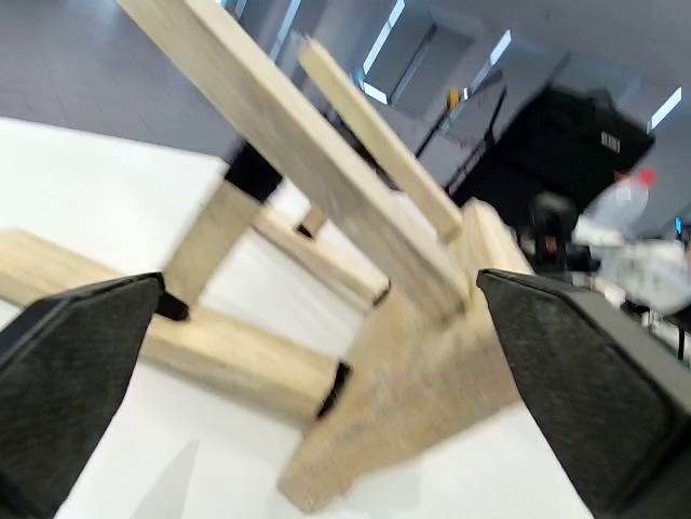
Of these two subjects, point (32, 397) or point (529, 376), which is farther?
point (529, 376)

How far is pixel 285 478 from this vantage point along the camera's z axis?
158 mm

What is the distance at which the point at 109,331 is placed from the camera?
74 mm

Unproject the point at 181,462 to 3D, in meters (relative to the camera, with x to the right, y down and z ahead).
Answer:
(-0.072, 0.083, 0.145)

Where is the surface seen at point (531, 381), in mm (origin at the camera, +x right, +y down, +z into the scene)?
(42, 24, 74)

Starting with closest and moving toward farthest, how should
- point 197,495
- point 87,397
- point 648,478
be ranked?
point 648,478 < point 87,397 < point 197,495

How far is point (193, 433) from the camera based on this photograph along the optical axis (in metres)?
0.15

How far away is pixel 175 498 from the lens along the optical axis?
13.4 cm

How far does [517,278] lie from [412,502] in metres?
0.17

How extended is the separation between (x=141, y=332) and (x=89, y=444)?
28mm

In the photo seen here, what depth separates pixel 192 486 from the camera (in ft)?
0.46

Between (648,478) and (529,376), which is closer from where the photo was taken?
(648,478)

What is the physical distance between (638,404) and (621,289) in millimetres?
448

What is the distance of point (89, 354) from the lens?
0.07 m

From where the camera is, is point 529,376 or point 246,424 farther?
point 246,424

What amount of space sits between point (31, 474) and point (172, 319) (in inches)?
4.99

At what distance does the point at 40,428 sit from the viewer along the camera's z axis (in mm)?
56

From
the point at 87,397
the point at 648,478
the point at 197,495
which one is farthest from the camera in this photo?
the point at 197,495

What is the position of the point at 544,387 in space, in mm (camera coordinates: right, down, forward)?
(43, 24, 70)

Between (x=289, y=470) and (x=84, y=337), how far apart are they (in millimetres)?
125

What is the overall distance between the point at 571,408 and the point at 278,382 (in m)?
0.14

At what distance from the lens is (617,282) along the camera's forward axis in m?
0.39

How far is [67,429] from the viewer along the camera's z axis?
0.06m
